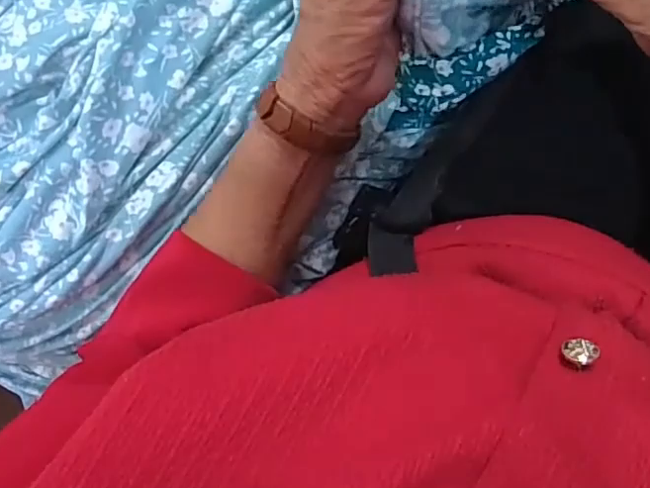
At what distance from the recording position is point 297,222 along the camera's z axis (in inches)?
12.55

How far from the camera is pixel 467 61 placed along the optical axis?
31.6cm

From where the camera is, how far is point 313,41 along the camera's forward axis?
0.824ft

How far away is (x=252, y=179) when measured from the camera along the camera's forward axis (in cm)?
29.0

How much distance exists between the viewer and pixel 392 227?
31.8 centimetres

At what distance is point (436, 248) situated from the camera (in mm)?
297

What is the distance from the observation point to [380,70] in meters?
0.276
